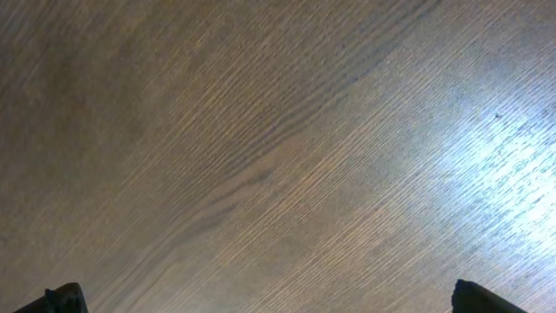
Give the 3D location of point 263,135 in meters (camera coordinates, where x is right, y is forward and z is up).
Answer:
(-0.010, 0.255, 0.014)

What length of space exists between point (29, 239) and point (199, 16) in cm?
21.9

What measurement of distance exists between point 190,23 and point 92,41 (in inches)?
2.70

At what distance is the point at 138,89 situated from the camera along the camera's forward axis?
0.249m

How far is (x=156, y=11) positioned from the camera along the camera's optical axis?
0.237 meters

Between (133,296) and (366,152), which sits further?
(133,296)

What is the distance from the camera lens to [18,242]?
0.917 ft

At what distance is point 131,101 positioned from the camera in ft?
0.825

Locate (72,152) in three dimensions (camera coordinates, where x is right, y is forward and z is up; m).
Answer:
(-0.152, 0.261, 0.003)

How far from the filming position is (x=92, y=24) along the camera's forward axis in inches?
9.44

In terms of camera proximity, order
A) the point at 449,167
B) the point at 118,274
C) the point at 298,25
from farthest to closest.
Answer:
1. the point at 118,274
2. the point at 449,167
3. the point at 298,25

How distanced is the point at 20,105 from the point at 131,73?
0.088 meters

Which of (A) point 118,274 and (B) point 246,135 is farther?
(A) point 118,274

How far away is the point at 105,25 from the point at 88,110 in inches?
2.36

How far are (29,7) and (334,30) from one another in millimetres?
203

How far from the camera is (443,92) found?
246mm

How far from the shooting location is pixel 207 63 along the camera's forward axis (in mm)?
245

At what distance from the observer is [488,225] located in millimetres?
268

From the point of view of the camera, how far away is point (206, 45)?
242mm

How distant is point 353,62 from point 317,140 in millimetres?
56

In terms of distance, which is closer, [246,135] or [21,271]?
[246,135]

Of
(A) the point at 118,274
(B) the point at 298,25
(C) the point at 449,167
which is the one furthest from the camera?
(A) the point at 118,274

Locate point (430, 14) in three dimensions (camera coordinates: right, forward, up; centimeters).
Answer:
(9.6, 23.5, 8.9)
